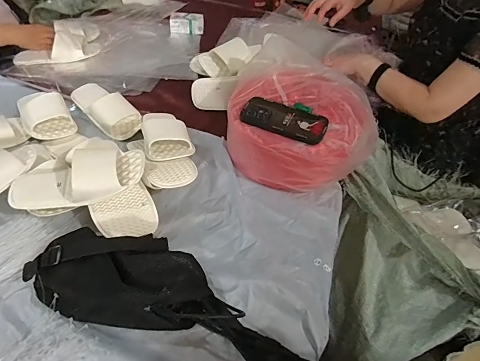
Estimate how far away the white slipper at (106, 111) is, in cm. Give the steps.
Edges: (82, 85), (132, 136)
Real span parallel to the image plane: about 17.4 cm
Span in the image = sqrt((132 - 82)^2 + (136 - 85)^2) = 71 px
Focal length: about 330 px
Distance = focal length * real span / span in the image = 330 * 17.4 / 71 = 80.9 cm
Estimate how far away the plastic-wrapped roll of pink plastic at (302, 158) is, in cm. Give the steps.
Edges: (226, 128), (377, 128)
Real span parallel to the image plane: about 32.9 cm
Span in the image = 377 - 226 = 151 px
Distance = focal length * real span / span in the image = 330 * 32.9 / 151 = 71.9 cm
